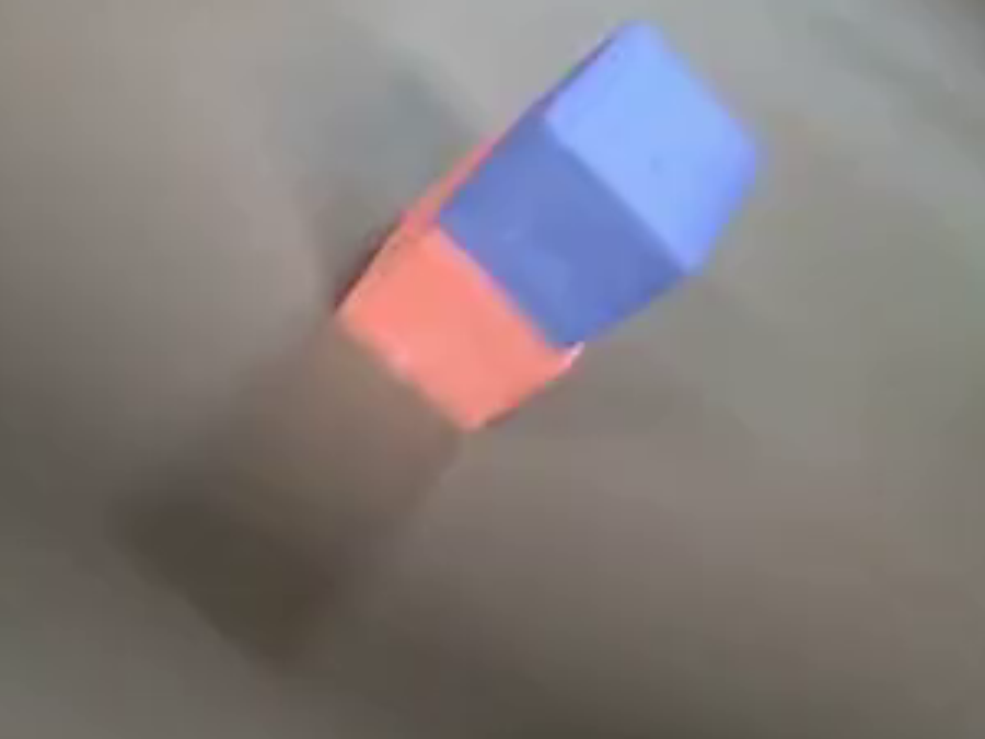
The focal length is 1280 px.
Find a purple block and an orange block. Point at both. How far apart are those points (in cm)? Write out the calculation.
Purple block: pixel (609, 192), depth: about 33.9 cm
Orange block: pixel (425, 307), depth: about 41.2 cm
Offset across the image: about 5.0 cm
Depth offset = 41.2 - 33.9 = 7.3 cm
Total distance = sqrt(offset across the image^2 + depth offset^2) = sqrt(5.0^2 + 7.3^2) = 8.8 cm
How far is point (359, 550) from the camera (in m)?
0.410
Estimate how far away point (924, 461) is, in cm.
56.9
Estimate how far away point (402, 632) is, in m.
0.407
